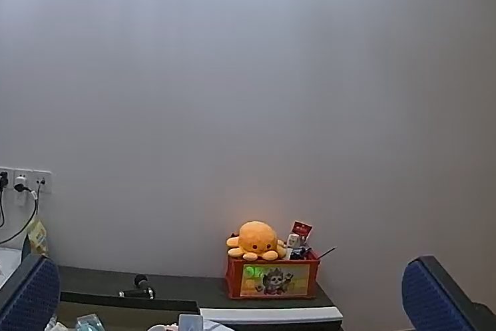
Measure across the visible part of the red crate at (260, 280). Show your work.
Real size: about 33.1 cm
Opposite edges: (226, 279), (316, 273)
Apparent size = sqrt((316 - 226)^2 + (279 - 273)^2) = 90 px
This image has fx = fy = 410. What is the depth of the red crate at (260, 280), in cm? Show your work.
Depth = focal length * real size / apparent size = 410 * 33.1 / 90 = 150.8 cm
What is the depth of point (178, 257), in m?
1.59
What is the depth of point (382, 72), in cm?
163.8
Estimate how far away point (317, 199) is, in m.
1.64
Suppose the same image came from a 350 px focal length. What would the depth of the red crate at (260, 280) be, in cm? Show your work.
Depth = focal length * real size / apparent size = 350 * 33.1 / 90 = 128.7 cm
